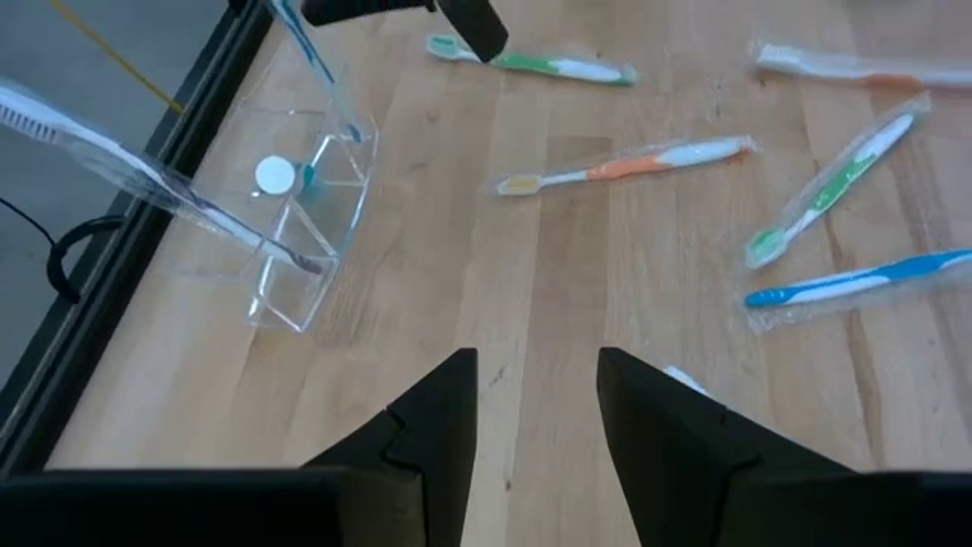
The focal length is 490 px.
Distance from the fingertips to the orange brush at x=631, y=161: 28.2 centimetres.
